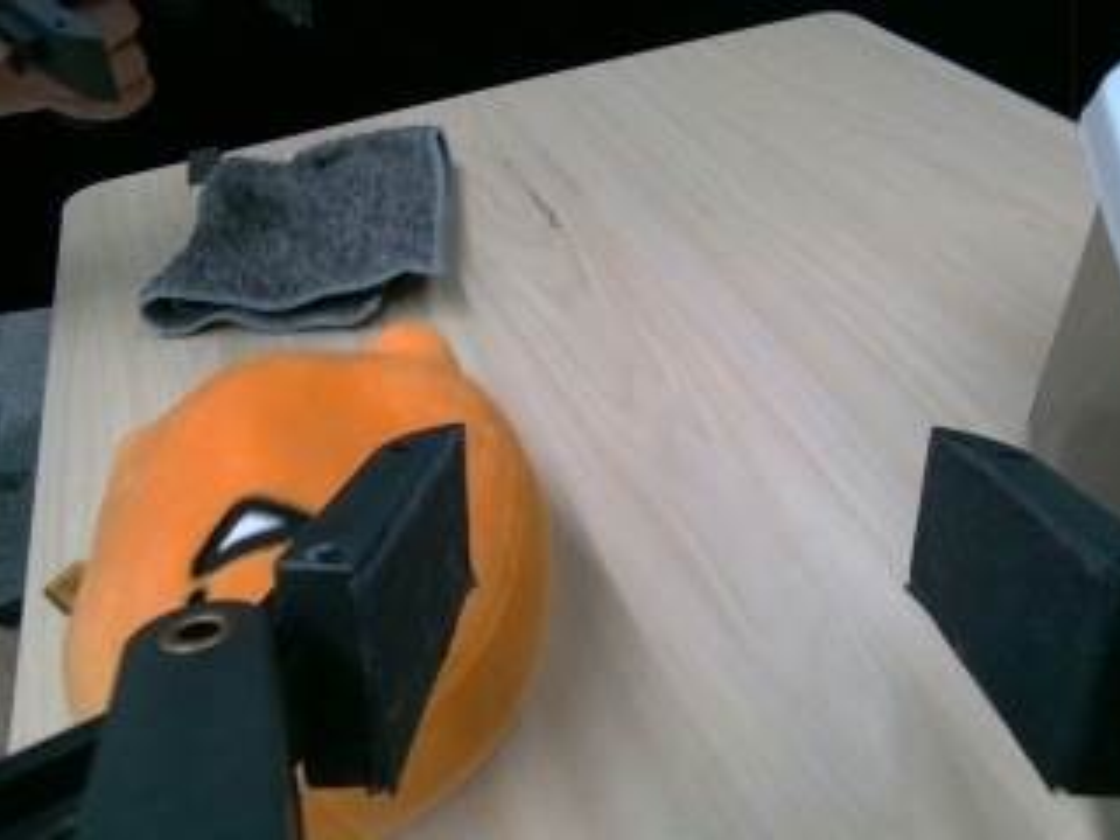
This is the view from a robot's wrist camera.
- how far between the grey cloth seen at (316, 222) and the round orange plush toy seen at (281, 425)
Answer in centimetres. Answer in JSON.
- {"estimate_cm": 23.8}
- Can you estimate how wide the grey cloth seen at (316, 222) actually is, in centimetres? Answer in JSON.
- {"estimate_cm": 13.4}
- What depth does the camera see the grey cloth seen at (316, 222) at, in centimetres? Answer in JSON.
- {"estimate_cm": 38.6}
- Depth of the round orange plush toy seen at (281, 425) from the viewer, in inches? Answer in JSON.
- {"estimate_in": 7.3}
